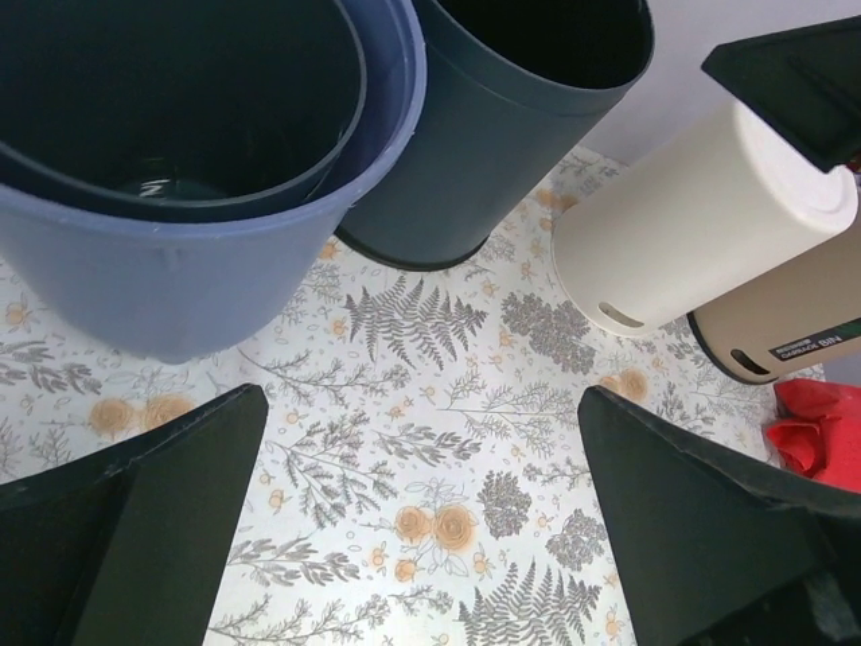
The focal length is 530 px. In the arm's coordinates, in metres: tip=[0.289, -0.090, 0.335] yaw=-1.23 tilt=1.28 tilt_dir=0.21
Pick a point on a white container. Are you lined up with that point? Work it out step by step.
White container: pixel (728, 202)
Where the gripper would land if it went straight down: (265, 486)
Offset right in the image ≈ 0.334 m
Offset up in the image ≈ 0.234 m
Image right, in the arm's axes = (cos(yaw), sin(yaw)) = (cos(-1.23), sin(-1.23)) = (0.334, -0.942)
Image up, in the arm's axes = (-sin(yaw), cos(yaw)) = (0.942, 0.334)
Move = offset right × image right + offset up × image up = 0.334 × (0.334, -0.942) + 0.234 × (0.942, 0.334) = (0.332, -0.236) m
Goal = tip + move = (0.289, -0.090) + (0.332, -0.236) = (0.621, -0.326) m
Distance to move = √(0.332² + (-0.236)²) = 0.407 m
Lined up (within 0.02 m)? 0.407 ≥ 0.02, so no
